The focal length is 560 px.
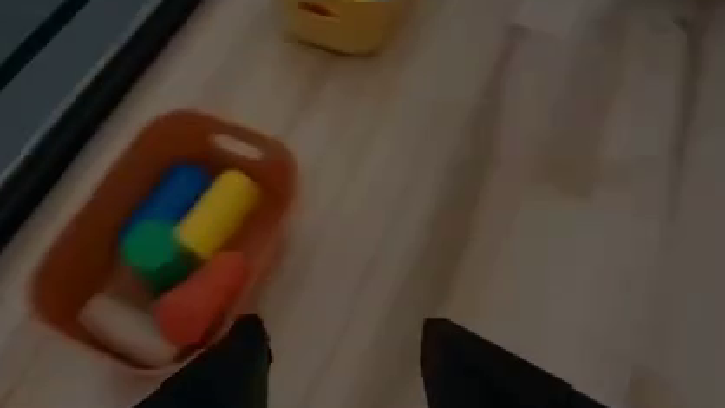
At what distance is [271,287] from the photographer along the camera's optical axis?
342 mm

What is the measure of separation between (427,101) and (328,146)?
86 mm

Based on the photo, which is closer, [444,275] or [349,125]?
[444,275]

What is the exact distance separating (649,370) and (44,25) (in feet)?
6.226

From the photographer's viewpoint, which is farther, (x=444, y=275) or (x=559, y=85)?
(x=559, y=85)

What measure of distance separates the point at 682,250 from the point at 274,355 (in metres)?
0.267

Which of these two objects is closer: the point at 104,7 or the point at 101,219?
the point at 101,219

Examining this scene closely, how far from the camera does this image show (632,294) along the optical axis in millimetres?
358

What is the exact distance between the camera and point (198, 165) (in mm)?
358

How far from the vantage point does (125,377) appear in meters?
0.303

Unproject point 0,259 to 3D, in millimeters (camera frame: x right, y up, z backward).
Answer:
(-234, -35, -338)

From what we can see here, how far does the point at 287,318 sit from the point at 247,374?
0.260 metres

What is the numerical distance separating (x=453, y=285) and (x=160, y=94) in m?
0.260

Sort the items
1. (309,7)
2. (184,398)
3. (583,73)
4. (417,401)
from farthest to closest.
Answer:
(583,73) > (309,7) > (417,401) > (184,398)

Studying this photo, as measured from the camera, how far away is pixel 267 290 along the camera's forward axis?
340 mm

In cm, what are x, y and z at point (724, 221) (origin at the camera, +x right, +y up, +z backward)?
(23.5, -1.2, -39.3)

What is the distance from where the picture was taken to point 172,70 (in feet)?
1.437

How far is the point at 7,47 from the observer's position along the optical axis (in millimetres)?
1628

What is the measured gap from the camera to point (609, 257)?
1.218 ft

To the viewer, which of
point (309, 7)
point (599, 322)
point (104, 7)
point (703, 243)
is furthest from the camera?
point (104, 7)

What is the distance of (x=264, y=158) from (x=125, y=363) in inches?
5.62

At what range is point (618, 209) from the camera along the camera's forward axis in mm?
392

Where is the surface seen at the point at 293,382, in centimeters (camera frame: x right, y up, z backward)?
(-3.9, -10.2, -31.0)
